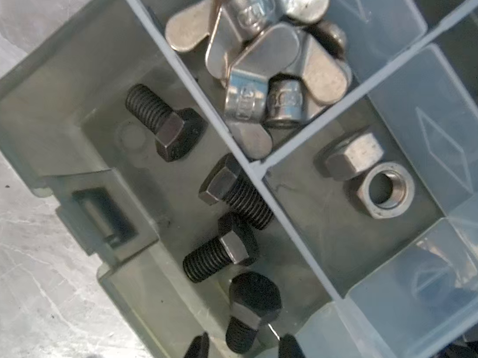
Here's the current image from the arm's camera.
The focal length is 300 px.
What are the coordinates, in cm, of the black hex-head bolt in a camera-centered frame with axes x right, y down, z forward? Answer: (0.4, 5.0, 12.3)
